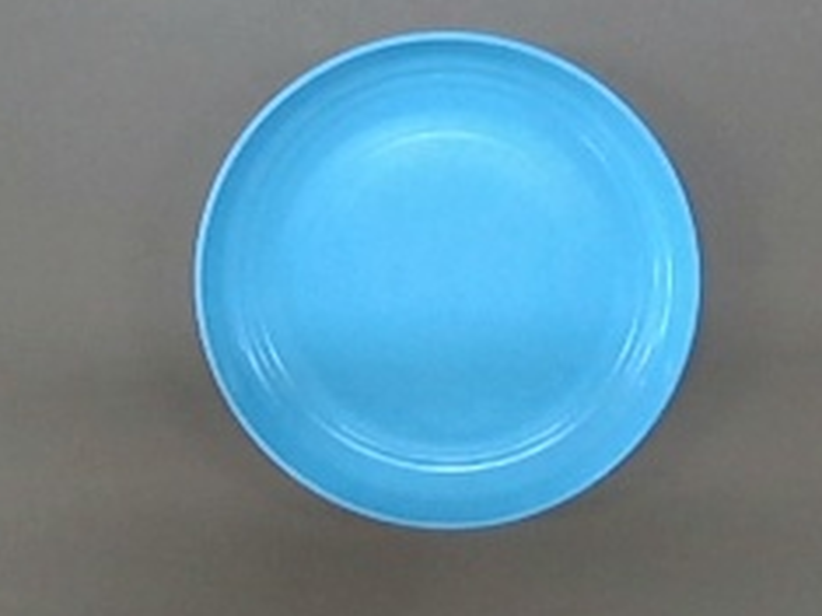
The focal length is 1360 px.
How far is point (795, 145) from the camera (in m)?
0.545
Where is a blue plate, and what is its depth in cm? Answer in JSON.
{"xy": [445, 278], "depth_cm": 54.8}
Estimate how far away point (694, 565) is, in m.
0.571
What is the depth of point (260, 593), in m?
0.575
